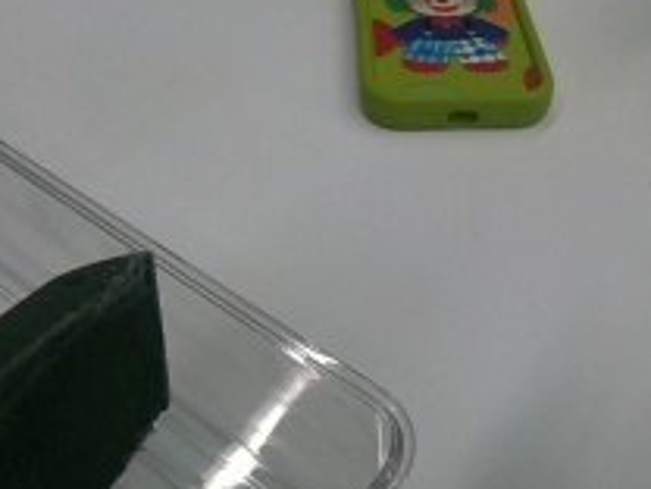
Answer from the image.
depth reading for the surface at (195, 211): 9.3 inches.
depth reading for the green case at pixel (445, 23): 11.1 inches.
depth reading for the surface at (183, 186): 9.6 inches.
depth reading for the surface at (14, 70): 11.4 inches.
